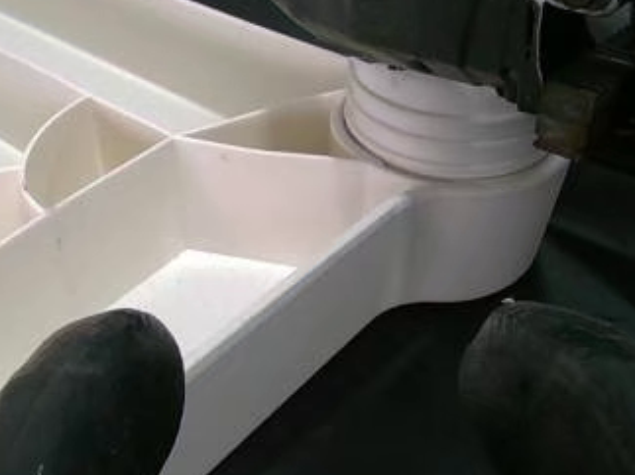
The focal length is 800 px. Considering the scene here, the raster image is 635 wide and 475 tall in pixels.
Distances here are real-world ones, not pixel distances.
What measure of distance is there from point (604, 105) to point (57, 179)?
12.0 centimetres

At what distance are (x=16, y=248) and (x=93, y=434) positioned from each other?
3.50 inches

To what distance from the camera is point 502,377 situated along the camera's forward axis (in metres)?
0.089

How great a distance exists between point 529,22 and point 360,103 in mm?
55

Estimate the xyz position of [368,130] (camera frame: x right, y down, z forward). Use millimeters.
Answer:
(10, -21, 164)

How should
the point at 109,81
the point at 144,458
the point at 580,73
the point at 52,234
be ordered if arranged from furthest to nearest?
the point at 109,81 > the point at 52,234 > the point at 580,73 > the point at 144,458

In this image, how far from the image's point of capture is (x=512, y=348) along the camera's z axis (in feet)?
0.289

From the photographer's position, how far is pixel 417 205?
163mm

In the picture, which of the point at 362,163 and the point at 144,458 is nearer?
the point at 144,458

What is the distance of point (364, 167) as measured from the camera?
0.166 meters

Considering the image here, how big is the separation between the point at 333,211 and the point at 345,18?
49 millimetres

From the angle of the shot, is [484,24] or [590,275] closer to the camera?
[484,24]

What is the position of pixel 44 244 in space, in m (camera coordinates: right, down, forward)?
(-0.053, 0.001, 0.154)

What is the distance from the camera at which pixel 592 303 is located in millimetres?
179

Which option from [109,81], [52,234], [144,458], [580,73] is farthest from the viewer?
[109,81]

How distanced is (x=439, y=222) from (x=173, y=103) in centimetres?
11.3

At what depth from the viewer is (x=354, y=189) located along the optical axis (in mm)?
169

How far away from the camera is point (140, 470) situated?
7.9 centimetres

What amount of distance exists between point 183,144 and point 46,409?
0.109 meters

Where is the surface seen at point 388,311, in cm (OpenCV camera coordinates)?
(1.6, 1.7, 17.9)

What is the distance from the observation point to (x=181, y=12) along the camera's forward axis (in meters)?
0.231

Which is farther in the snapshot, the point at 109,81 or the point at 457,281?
the point at 109,81

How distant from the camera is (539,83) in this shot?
0.117m
